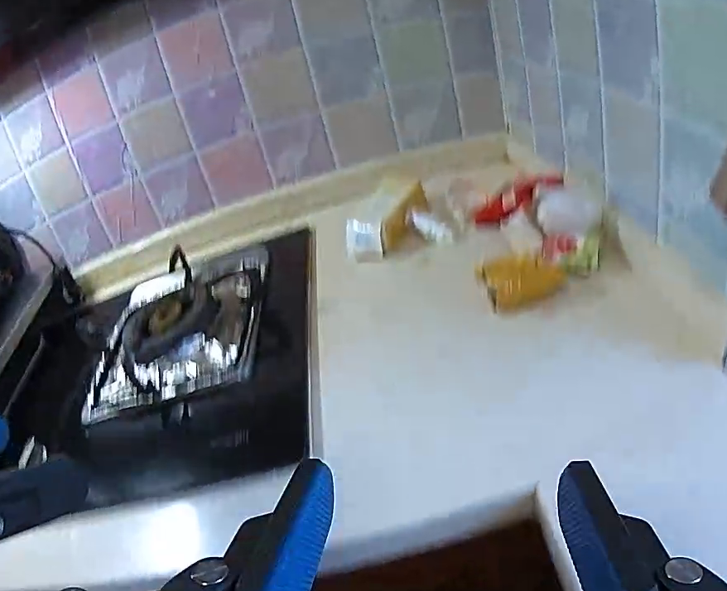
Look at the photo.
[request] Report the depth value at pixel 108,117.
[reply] About 0.74 m
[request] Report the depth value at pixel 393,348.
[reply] About 0.49 m
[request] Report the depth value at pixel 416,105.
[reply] About 0.78 m
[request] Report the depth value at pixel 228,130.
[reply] About 0.78 m
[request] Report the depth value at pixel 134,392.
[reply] About 0.54 m
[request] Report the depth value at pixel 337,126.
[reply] About 0.79 m
